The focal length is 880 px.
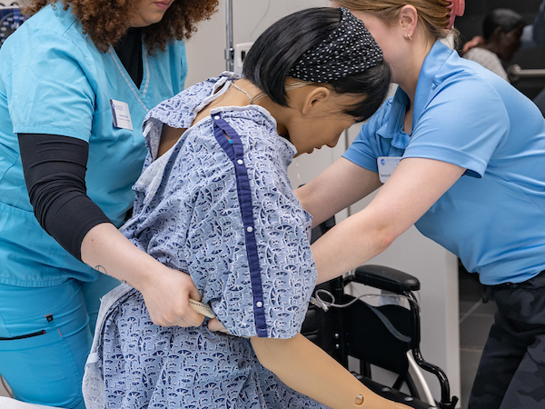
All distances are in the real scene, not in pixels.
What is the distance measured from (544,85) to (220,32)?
137cm

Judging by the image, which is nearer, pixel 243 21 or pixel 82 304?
pixel 82 304

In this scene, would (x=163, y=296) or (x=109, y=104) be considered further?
(x=109, y=104)

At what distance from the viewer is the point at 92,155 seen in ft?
5.36

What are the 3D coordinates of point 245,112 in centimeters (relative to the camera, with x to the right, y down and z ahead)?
(-4, -14, 131)

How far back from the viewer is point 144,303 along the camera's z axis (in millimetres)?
1384

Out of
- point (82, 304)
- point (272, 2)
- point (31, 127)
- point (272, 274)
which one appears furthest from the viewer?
point (272, 2)

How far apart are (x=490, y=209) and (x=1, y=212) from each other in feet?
3.02

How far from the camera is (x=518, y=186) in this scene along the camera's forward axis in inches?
62.9

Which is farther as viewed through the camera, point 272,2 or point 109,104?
point 272,2

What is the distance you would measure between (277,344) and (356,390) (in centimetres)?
19

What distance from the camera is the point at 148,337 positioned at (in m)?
1.41

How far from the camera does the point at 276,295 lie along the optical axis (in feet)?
4.09

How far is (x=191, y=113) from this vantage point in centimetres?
138

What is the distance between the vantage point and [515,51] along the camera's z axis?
3746 mm

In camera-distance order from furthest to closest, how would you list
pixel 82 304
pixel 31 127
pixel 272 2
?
1. pixel 272 2
2. pixel 82 304
3. pixel 31 127

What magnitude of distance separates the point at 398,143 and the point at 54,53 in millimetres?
684

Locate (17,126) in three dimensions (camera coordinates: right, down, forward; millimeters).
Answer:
(-440, -134, 1486)

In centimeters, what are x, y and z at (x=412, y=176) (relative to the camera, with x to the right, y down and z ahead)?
(23, -5, 145)

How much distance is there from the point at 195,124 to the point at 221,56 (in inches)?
97.7

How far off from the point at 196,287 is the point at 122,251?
0.13 meters

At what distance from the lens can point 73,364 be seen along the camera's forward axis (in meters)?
1.75

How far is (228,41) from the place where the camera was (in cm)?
303
